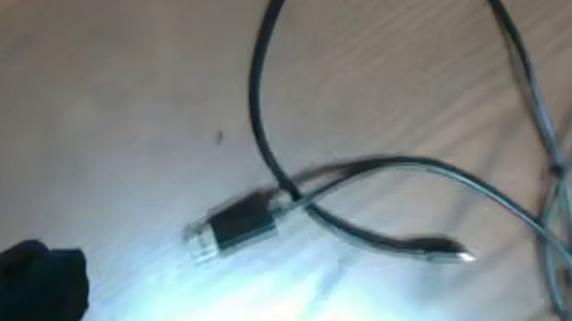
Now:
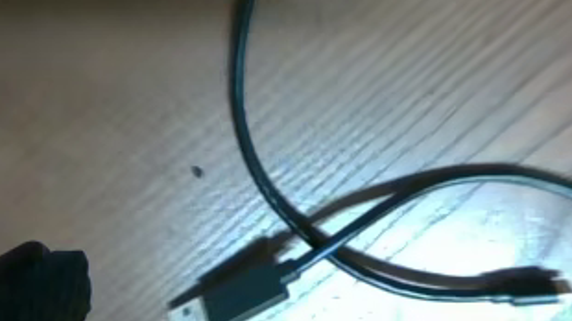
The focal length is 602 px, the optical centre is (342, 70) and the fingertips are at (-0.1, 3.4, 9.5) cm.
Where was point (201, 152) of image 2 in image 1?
[225, 122]
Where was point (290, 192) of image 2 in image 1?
[283, 161]
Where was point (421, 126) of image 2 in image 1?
[376, 124]
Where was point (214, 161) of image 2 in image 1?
[234, 129]
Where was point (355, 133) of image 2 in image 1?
[331, 123]
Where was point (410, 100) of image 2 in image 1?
[370, 105]
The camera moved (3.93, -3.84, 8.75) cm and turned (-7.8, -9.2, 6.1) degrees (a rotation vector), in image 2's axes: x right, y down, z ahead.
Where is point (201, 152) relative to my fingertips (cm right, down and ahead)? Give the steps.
Same point in image 1: (225, 122)
Lens distortion: small
Without the rotation = (225, 122) rotated by (7.8, 9.2, -6.1) degrees = (325, 46)
Disparity in x = 325 − 201 = 124 px
Pixels from centre = 325 − 342 = -17 px
Depth = (focal length × move right − pixels from centre × move ahead) ÷ disparity = (602 × 3.93 − (-17) × 8.75) ÷ 124 = (2365.86 − (-148.75)) ÷ 124 = 2514.61 ÷ 124 = 20.3 cm
Right of the camera = (x − centre x) × depth ÷ focal length = (201 − 342) × 20.3 ÷ 602 = -4.8 cm
Down from the camera = (y − centre y) × depth ÷ focal length = (152 − 70) × 20.3 ÷ 602 = 2.8 cm
Offset = (right, down, depth) − fingertips = (-4.8, 2.8, 20.3) − (-0.1, 3.4, 9.5) = (-4.7, -0.6, 10.8) cm
Would closing now pinch that exact spot? no
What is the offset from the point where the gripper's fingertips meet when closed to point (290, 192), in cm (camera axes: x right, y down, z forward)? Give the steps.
Same point in image 1: (283, 161)
Lens distortion: small
Without the rotation = (283, 161) rotated by (7.8, 9.2, -6.1) degrees = (386, 79)
Disparity in y = 79 − 192 = -113 px
Pixels from centre = 79 − 70 = 9 px
Depth = (focal length × move down − pixels from centre × move ahead) ÷ disparity = (602 × (-3.84) − 9 × 8.75) ÷ (-113) = (-2311.68 − 78.75) ÷ (-113) = -2390.43 ÷ (-113) = 21.2 cm
Right of the camera = (x − centre x) × depth ÷ focal length = (290 − 342) × 21.2 ÷ 602 = -1.8 cm
Down from the camera = (y − centre y) × depth ÷ focal length = (192 − 70) × 21.2 ÷ 602 = 4.3 cm
Offset = (right, down, depth) − fingertips = (-1.8, 4.3, 21.2) − (-0.1, 3.4, 9.5) = (-1.7, 0.9, 11.7) cm
Would closing now pinch that exact spot? no
